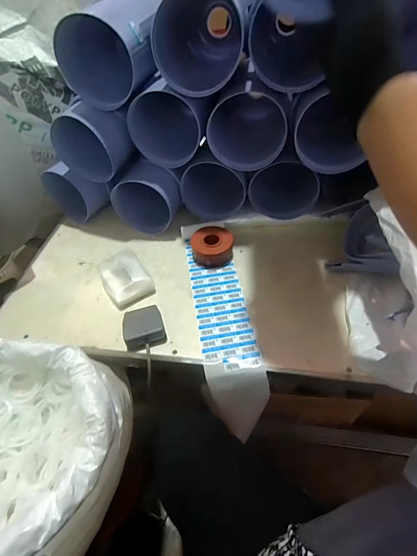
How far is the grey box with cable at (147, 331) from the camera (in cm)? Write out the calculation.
Opposite edges: (122, 334), (163, 323)
Real span: about 8.6 cm
Span in pixels = sqrt((163 - 122)^2 + (334 - 323)^2) = 42 px
Focal length: about 310 px
Distance from the camera = focal length * real span / span in pixels = 310 * 8.6 / 42 = 63.5 cm
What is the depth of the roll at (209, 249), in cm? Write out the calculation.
Opposite edges: (190, 246), (233, 246)
Real span: about 10.6 cm
Span in pixels = 233 - 190 = 43 px
Distance from the camera = focal length * real span / span in pixels = 310 * 10.6 / 43 = 76.4 cm
